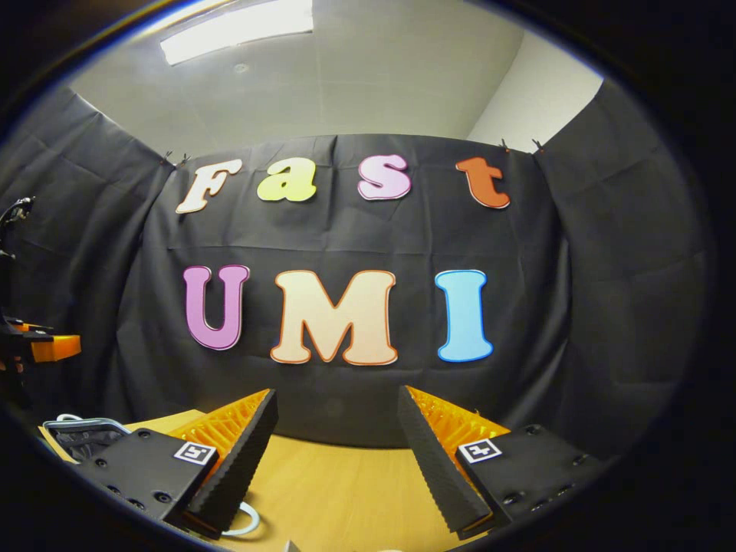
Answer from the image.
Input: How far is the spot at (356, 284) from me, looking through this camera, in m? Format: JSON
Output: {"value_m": 0.731}
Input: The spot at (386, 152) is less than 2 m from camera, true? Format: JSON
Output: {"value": true}
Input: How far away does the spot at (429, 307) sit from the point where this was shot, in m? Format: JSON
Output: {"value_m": 0.707}
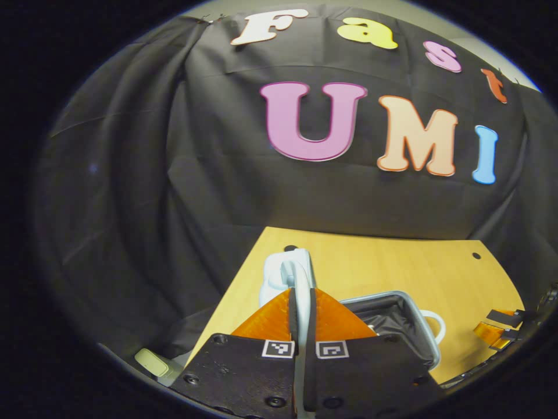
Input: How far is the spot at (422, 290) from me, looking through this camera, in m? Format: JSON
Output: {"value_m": 0.386}
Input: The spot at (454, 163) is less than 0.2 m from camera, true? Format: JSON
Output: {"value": false}
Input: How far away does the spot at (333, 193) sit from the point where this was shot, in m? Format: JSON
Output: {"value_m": 0.623}
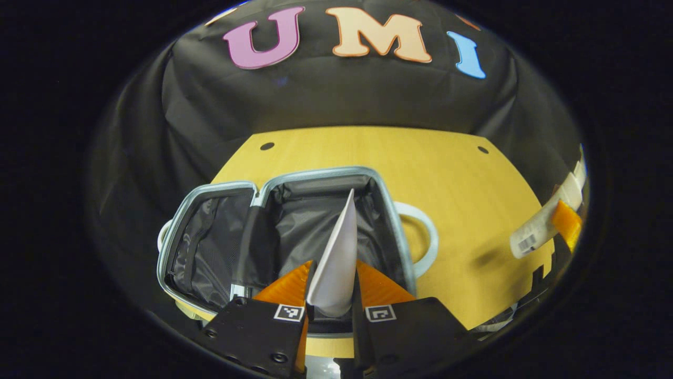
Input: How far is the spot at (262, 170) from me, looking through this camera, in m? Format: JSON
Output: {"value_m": 0.460}
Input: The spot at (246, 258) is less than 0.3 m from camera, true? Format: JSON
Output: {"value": true}
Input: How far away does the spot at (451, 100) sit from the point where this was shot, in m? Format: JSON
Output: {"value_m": 0.442}
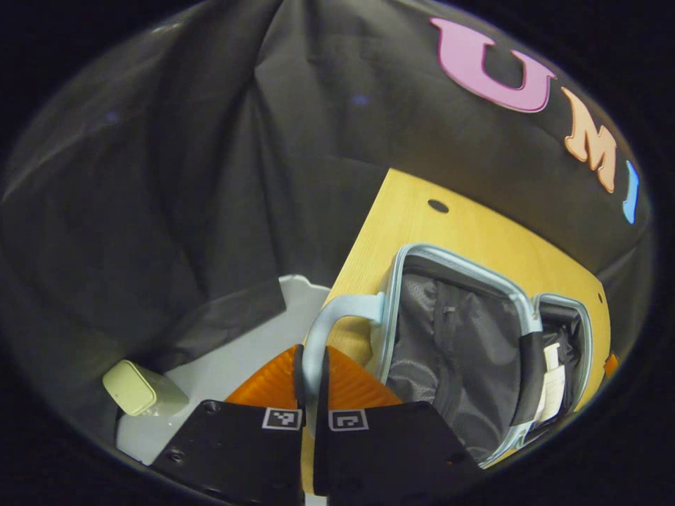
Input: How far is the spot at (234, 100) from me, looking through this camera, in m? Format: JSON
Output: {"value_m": 0.348}
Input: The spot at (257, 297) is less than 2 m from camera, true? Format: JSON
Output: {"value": true}
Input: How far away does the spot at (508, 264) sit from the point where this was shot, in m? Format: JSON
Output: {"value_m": 0.382}
